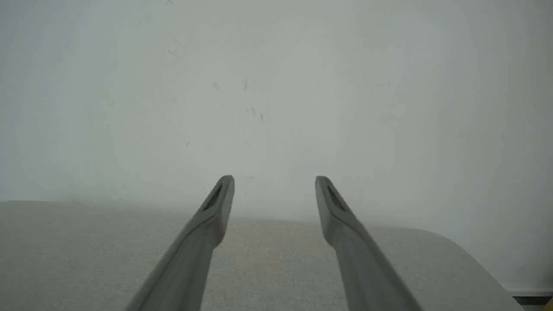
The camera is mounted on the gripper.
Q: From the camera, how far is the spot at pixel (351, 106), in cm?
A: 47.7 centimeters from the camera.
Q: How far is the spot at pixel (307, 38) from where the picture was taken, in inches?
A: Looks like 17.0 inches.
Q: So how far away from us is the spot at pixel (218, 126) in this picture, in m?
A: Roughly 0.516 meters.
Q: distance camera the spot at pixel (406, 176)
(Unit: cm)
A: Estimated at 53.0 centimeters.
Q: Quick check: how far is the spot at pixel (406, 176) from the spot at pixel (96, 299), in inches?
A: ~24.8 inches
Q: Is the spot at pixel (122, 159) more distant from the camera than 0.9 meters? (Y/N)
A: N
